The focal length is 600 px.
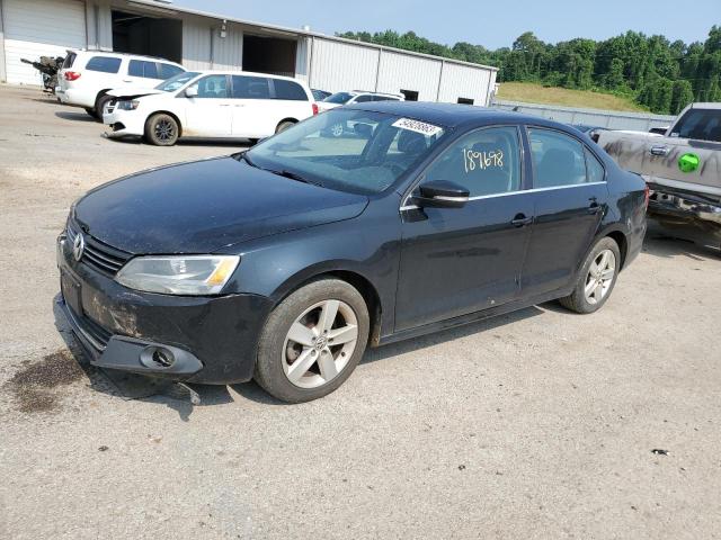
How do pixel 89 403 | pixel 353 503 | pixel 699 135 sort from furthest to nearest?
1. pixel 699 135
2. pixel 89 403
3. pixel 353 503

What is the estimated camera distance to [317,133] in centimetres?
452

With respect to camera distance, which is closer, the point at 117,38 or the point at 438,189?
the point at 438,189

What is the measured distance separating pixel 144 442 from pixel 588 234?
145 inches

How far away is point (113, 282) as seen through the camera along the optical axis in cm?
296

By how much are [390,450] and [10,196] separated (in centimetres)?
626

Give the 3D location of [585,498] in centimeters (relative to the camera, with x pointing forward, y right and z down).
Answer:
(284, 106, 108)

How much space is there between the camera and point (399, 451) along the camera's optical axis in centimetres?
304

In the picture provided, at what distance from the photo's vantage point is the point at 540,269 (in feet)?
14.9

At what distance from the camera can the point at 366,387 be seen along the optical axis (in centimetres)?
363

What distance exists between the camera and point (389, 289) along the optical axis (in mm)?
3535

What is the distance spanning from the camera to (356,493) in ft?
8.87

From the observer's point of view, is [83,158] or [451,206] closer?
[451,206]

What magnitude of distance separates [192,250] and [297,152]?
1.66m

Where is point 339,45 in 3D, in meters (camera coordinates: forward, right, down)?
(32.00, -1.11, -11.96)

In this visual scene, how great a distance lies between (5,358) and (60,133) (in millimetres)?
11348

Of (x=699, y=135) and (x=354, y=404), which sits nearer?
(x=354, y=404)

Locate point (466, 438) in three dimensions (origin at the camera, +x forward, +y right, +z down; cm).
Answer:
(323, 57, 91)

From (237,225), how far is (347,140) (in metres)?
1.53

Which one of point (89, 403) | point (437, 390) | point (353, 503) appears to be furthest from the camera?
point (437, 390)

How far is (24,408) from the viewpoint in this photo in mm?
3016

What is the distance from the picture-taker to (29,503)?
95.0 inches

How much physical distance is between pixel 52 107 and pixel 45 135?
7.88m
